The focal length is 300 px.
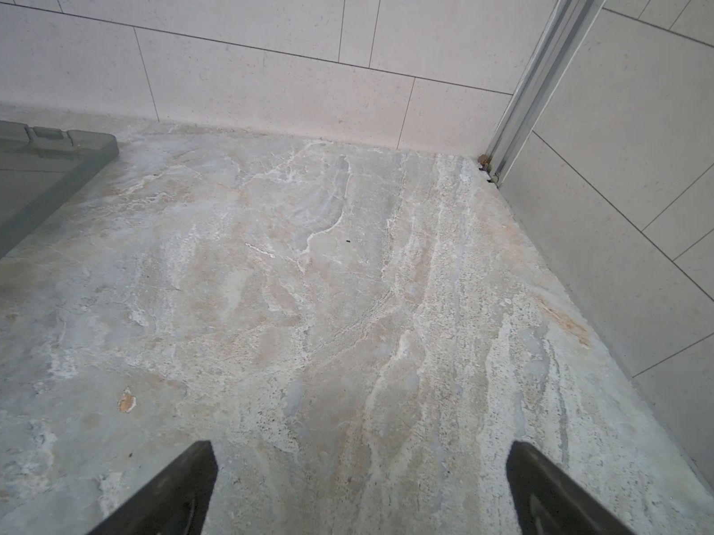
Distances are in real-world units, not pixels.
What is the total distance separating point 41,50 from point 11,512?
17.10 inches

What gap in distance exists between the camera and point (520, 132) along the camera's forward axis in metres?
0.42

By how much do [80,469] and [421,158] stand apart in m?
0.42

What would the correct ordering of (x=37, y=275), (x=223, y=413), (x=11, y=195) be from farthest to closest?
(x=11, y=195), (x=37, y=275), (x=223, y=413)

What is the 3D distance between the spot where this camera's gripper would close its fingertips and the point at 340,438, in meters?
0.08

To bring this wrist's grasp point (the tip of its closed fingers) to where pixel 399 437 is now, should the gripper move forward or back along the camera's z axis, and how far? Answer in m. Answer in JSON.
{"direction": "forward", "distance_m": 0.076}

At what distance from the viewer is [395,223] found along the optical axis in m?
0.31

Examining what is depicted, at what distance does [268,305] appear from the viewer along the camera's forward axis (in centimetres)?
21.7

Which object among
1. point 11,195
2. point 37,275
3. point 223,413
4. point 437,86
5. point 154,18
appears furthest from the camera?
point 437,86

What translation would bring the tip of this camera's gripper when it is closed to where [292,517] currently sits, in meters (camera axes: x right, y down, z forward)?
(-0.033, 0.056, 0.045)

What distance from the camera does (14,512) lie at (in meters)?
0.13

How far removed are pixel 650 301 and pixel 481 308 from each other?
0.518 ft

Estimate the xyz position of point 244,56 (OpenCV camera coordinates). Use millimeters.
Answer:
(-131, -230, 364)

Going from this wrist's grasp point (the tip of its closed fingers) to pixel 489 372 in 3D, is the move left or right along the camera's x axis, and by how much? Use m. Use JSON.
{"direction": "right", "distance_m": 0.091}

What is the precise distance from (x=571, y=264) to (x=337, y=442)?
31.9cm

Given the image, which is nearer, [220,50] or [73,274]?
[73,274]

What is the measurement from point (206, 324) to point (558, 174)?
15.90 inches

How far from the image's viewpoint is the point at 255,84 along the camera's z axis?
383 millimetres

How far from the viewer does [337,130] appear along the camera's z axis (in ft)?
1.40

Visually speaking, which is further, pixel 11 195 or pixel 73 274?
pixel 11 195

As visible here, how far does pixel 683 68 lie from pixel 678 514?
0.32 m

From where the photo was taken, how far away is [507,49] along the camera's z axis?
0.39 meters

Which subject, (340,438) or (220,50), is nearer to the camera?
(340,438)

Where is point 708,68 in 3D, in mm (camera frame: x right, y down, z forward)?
(282, -148, 242)

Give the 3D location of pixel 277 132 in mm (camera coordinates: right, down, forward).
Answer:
(-110, -173, 423)

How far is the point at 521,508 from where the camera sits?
8.1cm

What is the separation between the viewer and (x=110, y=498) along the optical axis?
133mm
